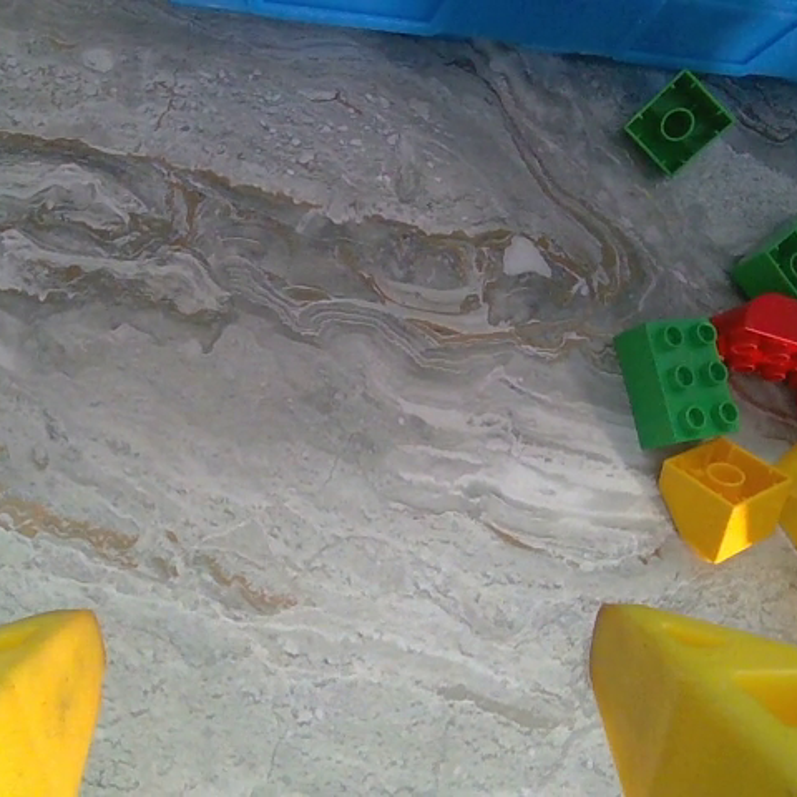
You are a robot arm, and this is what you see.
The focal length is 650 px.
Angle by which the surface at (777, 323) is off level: 2°
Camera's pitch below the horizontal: 66°
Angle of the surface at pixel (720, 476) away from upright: 44°
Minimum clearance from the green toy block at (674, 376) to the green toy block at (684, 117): 7.4 centimeters
